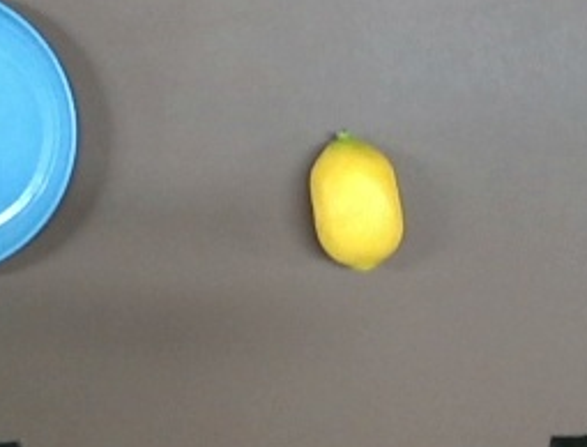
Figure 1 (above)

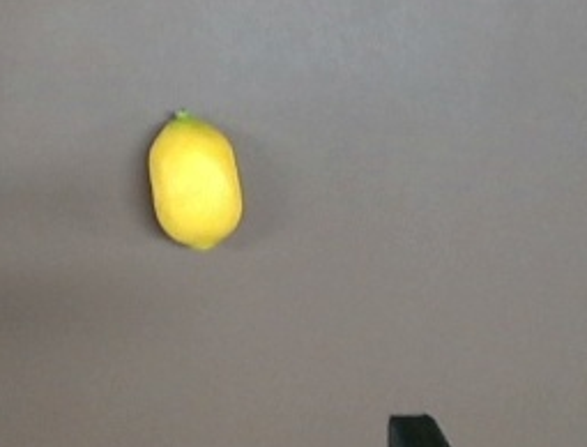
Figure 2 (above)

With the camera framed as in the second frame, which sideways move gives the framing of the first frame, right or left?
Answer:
left
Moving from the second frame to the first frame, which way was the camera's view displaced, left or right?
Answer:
left
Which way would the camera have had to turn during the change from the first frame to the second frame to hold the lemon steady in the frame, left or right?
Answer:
left
